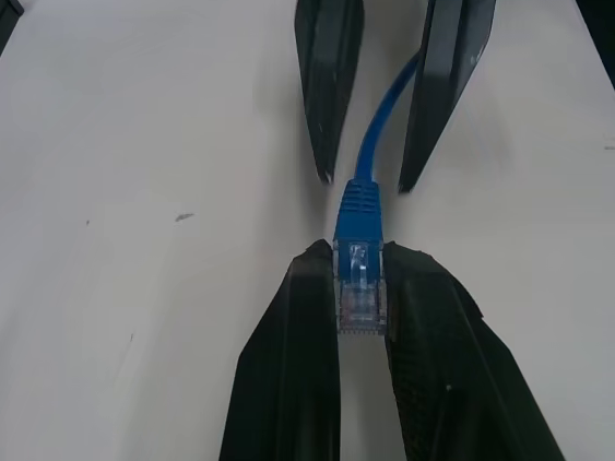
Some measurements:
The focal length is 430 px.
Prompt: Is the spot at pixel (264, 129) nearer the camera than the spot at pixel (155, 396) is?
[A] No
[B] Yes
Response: [A] No

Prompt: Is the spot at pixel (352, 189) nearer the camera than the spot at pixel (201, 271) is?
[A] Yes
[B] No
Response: [A] Yes

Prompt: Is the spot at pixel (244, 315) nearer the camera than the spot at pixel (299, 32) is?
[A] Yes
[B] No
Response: [B] No

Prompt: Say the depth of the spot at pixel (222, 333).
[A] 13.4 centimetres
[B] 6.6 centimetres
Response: [A] 13.4 centimetres

